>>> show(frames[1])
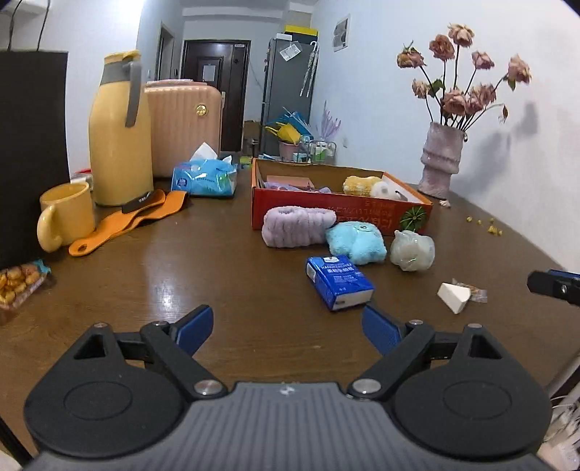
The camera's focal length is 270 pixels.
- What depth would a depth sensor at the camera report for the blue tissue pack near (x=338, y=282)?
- 29.2 centimetres
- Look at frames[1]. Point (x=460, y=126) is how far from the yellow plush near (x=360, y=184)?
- 44.3 centimetres
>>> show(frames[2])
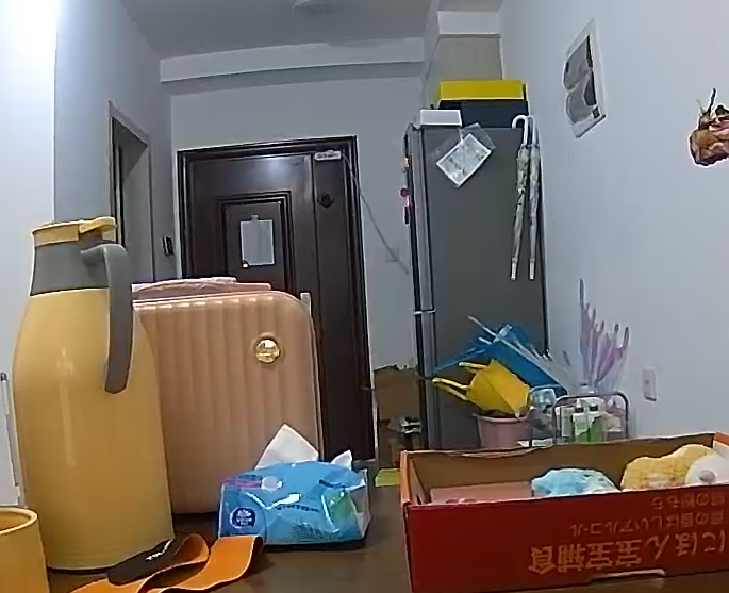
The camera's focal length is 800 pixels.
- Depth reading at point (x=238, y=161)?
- 524.5 centimetres
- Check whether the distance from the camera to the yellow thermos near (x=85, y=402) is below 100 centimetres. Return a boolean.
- true
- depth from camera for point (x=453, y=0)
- 400.6 centimetres
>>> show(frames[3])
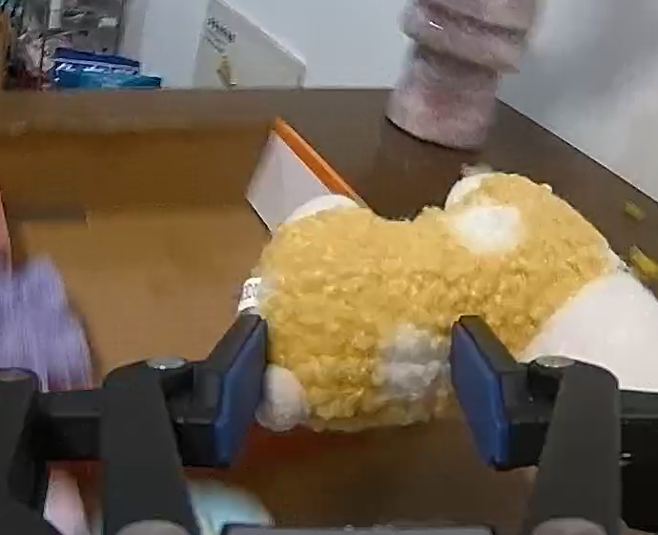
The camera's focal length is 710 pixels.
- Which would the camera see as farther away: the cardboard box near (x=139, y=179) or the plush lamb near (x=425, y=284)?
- the cardboard box
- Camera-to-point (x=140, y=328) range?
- 39.3 centimetres
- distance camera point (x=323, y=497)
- 33.3 centimetres
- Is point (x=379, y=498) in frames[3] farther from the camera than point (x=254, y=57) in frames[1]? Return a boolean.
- false
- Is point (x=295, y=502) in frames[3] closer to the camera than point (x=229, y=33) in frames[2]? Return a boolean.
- true
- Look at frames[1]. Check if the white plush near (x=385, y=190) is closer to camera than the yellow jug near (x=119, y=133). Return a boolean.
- false
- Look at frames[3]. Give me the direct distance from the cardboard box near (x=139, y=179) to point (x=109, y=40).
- 180.6 centimetres
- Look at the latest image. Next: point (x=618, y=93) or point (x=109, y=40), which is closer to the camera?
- point (x=618, y=93)
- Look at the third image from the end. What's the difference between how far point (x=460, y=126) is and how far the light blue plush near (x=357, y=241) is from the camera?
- 28.9 centimetres
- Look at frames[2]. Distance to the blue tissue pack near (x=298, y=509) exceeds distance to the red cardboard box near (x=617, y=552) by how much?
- 15.2 centimetres
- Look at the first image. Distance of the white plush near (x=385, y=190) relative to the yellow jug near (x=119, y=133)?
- 55.8 centimetres
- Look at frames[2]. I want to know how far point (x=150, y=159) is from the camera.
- 464.9 centimetres
